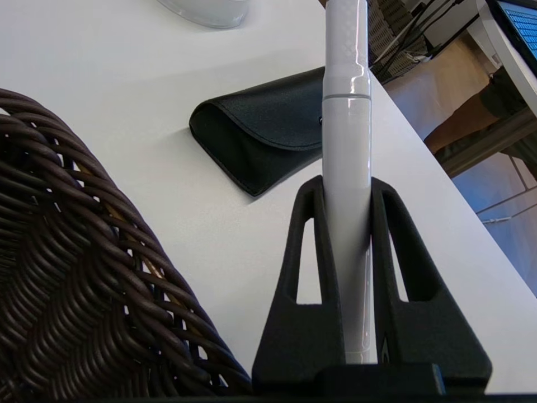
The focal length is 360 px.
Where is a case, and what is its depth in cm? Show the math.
Location: (260, 135)
Opposite edges: (253, 87), (280, 182)
Size in pixels = sqrt((280 - 253)^2 + (182 - 87)^2) = 99 px
Physical size: about 7.3 cm
Distance from the camera = focal length * physical size / size in pixels = 360 * 7.3 / 99 = 26.5 cm
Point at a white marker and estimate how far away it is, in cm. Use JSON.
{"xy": [346, 129], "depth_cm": 11.5}
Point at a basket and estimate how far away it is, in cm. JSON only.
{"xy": [42, 224], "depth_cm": 12.3}
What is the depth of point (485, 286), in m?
0.376
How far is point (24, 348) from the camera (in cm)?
14.7
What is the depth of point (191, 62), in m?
0.296
